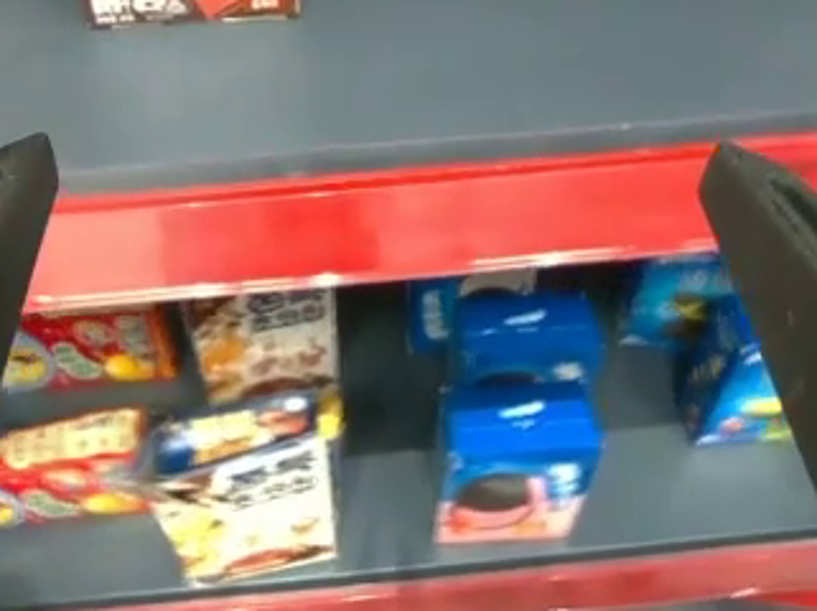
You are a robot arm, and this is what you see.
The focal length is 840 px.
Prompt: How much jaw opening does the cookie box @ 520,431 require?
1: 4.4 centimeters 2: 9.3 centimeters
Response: 2

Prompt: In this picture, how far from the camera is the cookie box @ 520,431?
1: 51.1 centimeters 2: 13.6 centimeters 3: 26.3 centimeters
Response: 1

